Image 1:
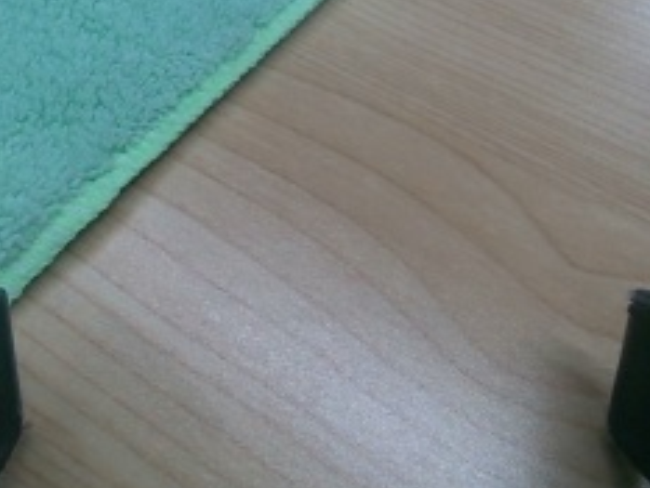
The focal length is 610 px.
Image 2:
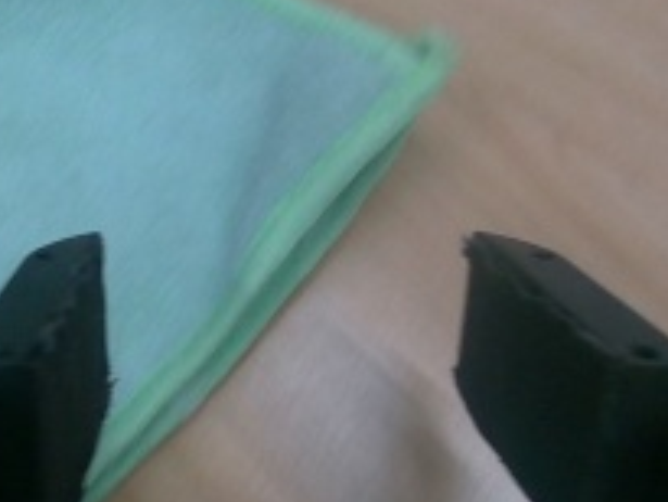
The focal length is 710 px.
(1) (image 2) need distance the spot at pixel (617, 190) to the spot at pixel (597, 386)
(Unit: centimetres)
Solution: Straight line: 8.9 centimeters.
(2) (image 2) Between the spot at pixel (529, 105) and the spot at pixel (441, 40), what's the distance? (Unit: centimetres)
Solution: Around 2.4 centimeters, point to point.
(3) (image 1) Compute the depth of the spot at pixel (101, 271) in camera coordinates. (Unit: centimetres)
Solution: Looks like 10.9 centimeters.
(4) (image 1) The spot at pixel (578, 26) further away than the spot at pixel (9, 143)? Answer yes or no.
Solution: Yes.
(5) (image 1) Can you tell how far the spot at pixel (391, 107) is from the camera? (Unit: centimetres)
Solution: 13.1 centimeters.
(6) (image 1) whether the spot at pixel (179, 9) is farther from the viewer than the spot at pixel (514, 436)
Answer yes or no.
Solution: Yes.
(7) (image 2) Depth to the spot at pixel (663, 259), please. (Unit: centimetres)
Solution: 14.9 centimeters or so.
